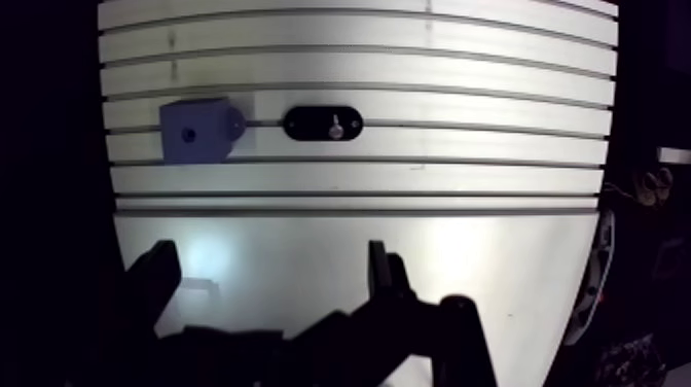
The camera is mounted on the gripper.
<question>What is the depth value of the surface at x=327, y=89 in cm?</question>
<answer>50.4</answer>
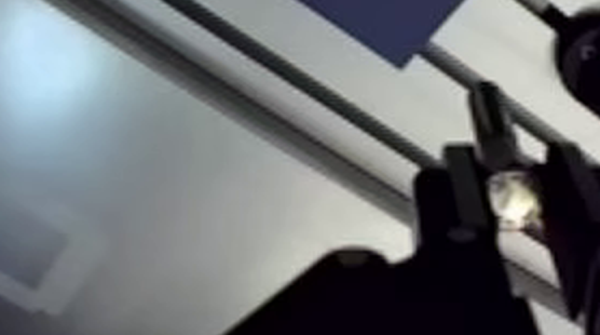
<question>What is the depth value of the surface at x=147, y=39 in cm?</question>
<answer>39.0</answer>
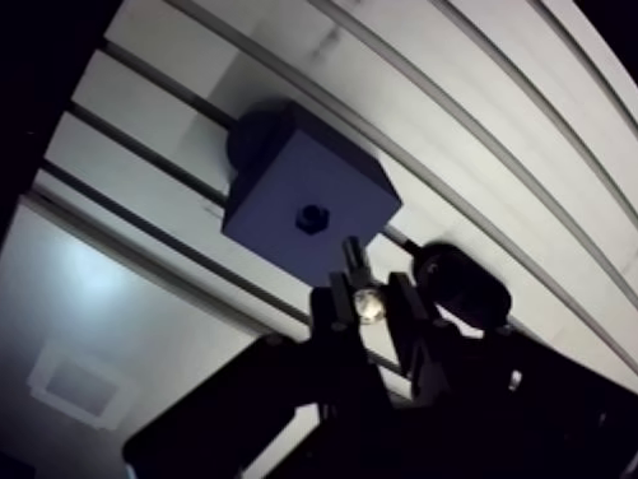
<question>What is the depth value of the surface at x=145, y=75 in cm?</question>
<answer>29.4</answer>
